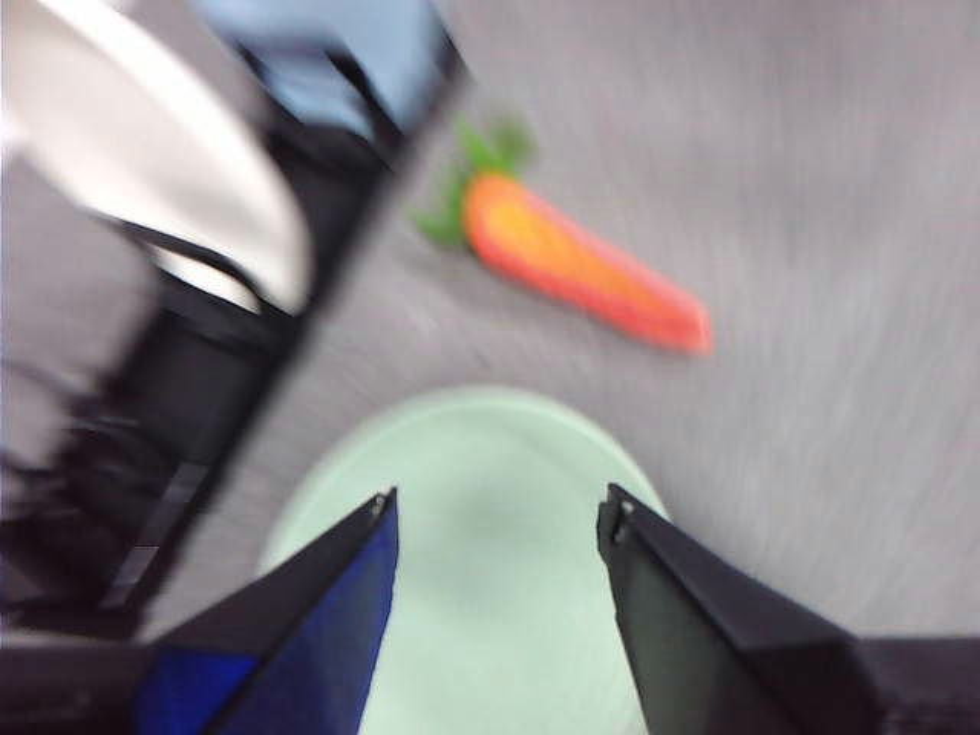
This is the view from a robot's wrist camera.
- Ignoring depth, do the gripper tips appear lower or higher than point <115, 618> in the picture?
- The gripper tips are higher in the picture.
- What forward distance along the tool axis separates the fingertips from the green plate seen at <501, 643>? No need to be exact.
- Close to 13 centimetres.
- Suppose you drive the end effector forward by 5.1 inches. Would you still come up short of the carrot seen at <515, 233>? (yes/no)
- yes
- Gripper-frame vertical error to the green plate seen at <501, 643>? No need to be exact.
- The gripper should go 15 centimetres down.
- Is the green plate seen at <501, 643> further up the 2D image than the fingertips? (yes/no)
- No.
